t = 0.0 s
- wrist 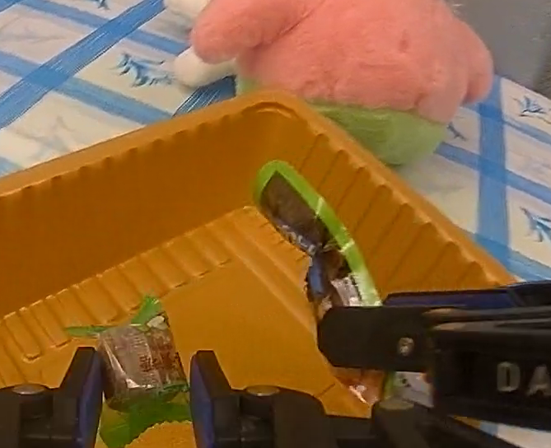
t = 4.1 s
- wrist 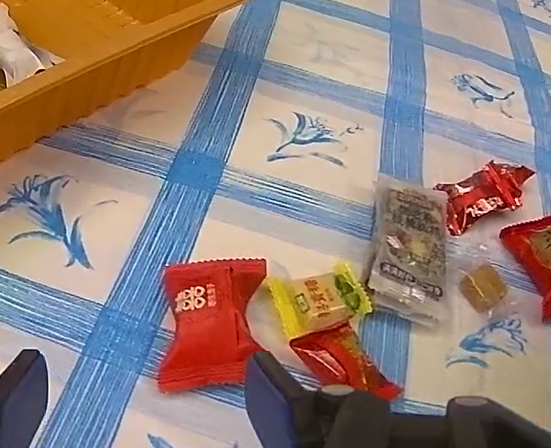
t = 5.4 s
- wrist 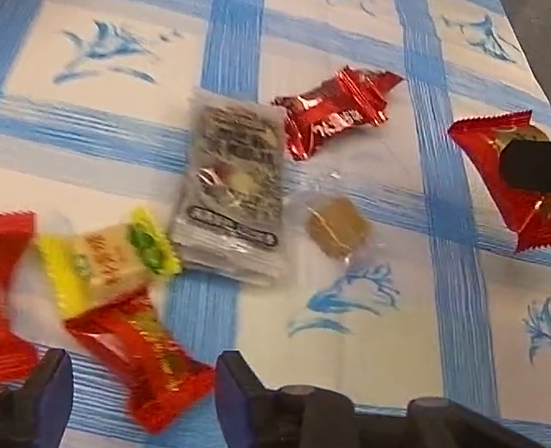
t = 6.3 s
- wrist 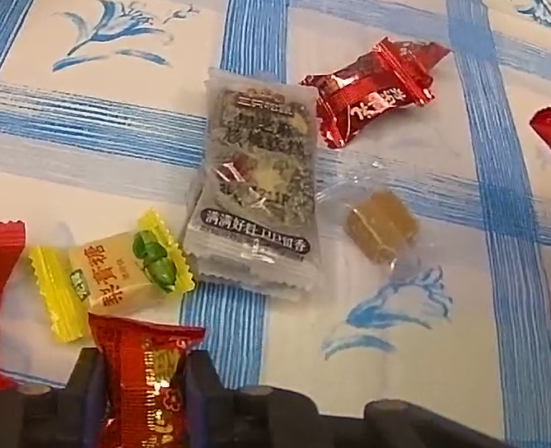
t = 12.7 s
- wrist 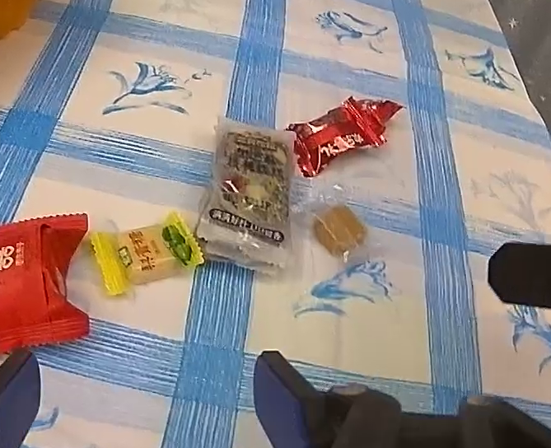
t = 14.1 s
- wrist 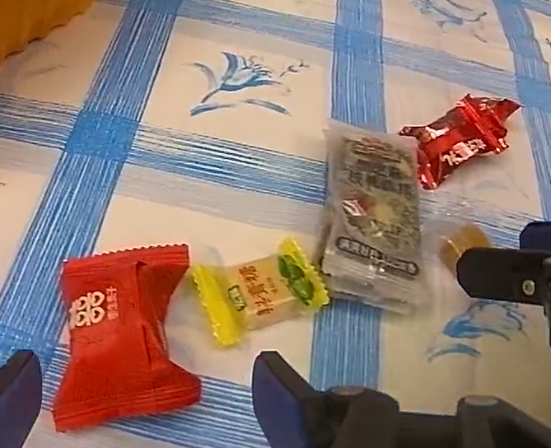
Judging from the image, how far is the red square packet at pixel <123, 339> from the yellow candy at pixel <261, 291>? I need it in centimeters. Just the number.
5.6

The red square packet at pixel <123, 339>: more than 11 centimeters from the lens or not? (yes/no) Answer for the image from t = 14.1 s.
yes

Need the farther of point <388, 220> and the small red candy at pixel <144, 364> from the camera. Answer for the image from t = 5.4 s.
point <388, 220>

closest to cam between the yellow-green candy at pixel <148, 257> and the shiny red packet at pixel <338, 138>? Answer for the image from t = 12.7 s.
yellow-green candy

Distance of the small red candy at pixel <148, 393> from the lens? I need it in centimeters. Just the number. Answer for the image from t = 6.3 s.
14.4

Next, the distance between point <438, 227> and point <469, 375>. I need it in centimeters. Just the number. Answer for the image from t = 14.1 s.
7.1

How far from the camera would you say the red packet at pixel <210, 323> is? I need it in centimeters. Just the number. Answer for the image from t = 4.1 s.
24.9

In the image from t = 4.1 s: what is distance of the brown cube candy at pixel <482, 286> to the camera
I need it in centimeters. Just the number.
31.5

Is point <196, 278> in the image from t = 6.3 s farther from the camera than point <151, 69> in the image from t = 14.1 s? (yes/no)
no

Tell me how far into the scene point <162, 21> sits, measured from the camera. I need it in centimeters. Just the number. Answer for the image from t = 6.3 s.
26.0

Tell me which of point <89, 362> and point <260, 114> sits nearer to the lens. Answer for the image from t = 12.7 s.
point <89, 362>

